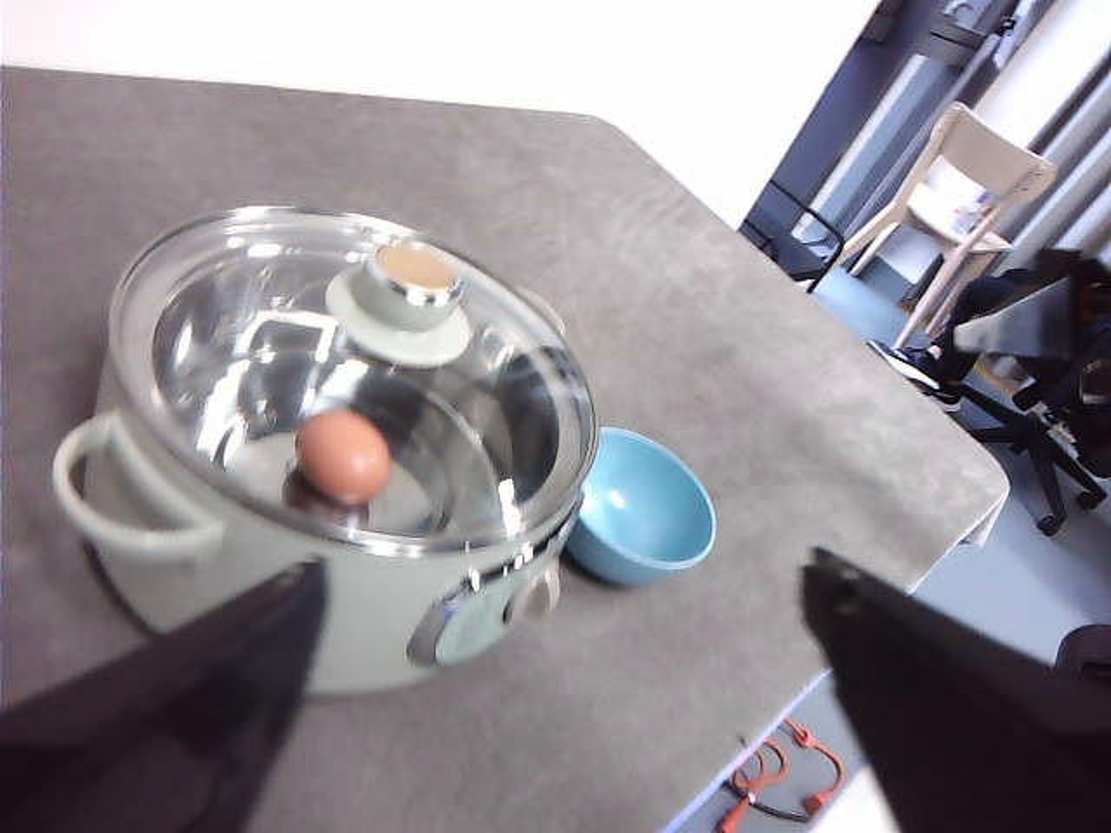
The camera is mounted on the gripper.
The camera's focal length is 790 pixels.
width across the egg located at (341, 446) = 5 centimetres
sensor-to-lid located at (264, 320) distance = 44 centimetres
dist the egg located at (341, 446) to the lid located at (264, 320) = 9 centimetres
